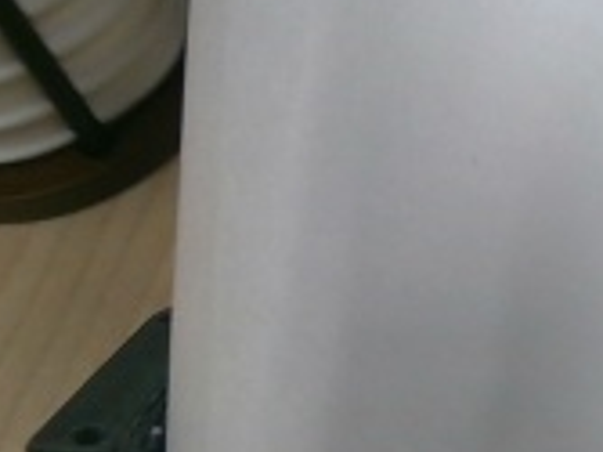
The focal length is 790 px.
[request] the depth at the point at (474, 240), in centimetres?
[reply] 5.3 cm
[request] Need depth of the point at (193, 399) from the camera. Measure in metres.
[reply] 0.066 m
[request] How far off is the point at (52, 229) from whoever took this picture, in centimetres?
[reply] 20.9 cm
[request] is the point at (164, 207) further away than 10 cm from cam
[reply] yes
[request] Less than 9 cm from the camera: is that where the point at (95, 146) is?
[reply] no
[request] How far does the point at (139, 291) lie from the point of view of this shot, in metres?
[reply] 0.198 m
